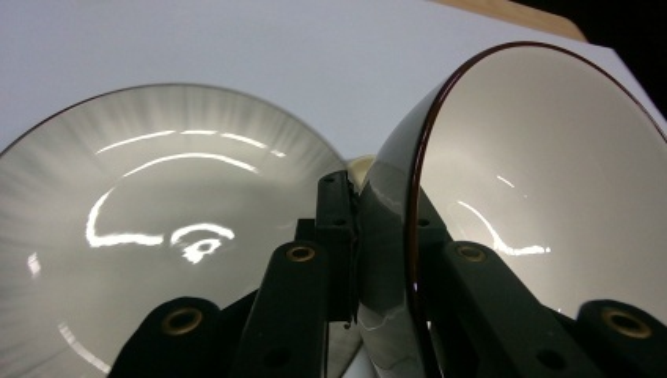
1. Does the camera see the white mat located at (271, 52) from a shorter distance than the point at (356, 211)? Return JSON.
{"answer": false}
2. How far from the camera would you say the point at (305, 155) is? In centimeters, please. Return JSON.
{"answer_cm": 21.6}
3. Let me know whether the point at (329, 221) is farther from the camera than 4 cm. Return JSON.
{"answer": true}
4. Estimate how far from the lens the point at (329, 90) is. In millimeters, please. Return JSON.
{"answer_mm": 280}
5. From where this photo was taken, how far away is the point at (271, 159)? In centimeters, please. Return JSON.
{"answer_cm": 21.6}
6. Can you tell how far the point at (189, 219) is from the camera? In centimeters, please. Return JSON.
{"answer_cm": 18.8}
